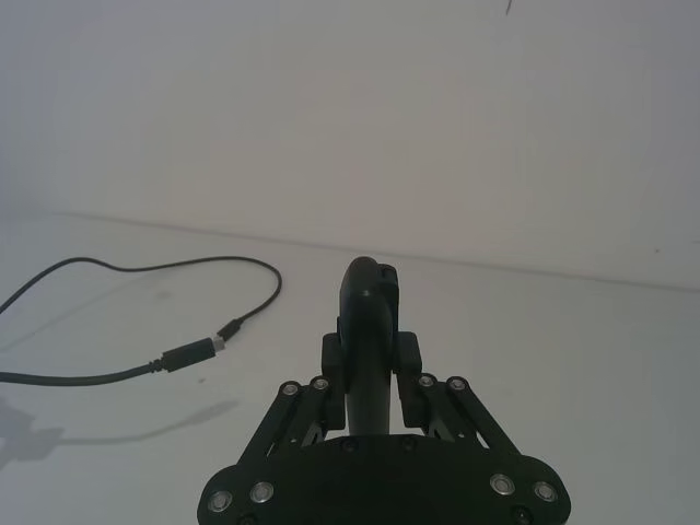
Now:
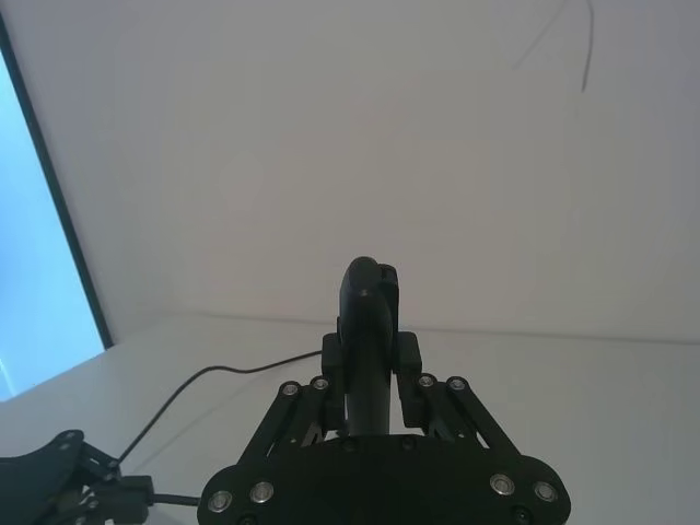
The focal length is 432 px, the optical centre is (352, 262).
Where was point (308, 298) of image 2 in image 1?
[204, 203]
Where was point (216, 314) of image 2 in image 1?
[95, 214]
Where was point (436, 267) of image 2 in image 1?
[344, 182]
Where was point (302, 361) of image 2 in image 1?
[191, 266]
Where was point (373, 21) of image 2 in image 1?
out of view
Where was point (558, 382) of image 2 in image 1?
[446, 300]
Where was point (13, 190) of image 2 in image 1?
out of view
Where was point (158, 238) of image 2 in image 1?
[20, 115]
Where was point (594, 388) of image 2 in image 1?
[477, 307]
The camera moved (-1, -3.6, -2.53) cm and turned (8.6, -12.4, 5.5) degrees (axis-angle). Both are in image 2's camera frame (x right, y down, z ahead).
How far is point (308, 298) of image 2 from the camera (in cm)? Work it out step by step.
In image 1: (204, 203)
Lens distortion: small
With the camera's turn undone = (204, 203) rotated by (-8.6, 12.4, -5.5) degrees = (302, 279)
Disparity in y = 279 - 298 = -19 px
Pixels from centre = 279 - 262 = 17 px
Depth = (focal length * move down - pixels from centre * move ahead) / disparity = (432 * (-3.6) - 17 * (-2.53)) / (-19) = (-1555.2 - (-43.01)) / (-19) = -1512.19 / (-19) = 79.6 cm
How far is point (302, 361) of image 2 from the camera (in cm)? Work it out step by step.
In image 1: (191, 266)
Lens distortion: small
With the camera's turn undone = (191, 266) rotated by (-8.6, 12.4, -5.5) degrees = (294, 340)
Disparity in y = 340 - 361 = -21 px
Pixels from centre = 340 - 262 = 78 px
Depth = (focal length * move down - pixels from centre * move ahead) / disparity = (432 * (-3.6) - 78 * (-2.53)) / (-21) = (-1555.2 - (-197.34)) / (-21) = -1357.86 / (-21) = 64.7 cm
